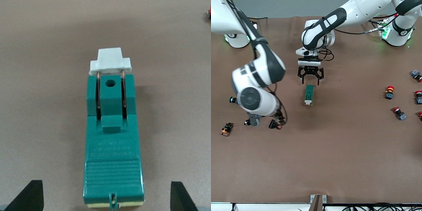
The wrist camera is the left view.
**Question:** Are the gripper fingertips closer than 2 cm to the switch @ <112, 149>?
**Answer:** no

